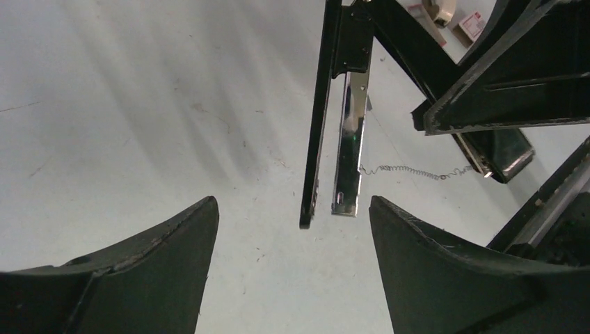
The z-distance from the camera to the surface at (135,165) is 229 mm.
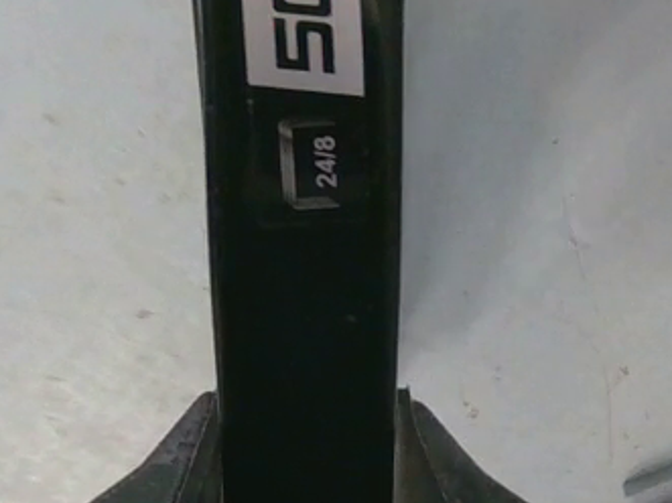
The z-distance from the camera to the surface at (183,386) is 229 mm.
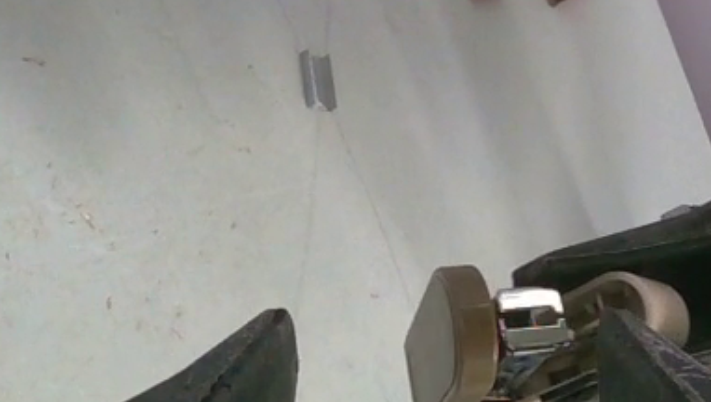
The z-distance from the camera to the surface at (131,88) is 302 mm.
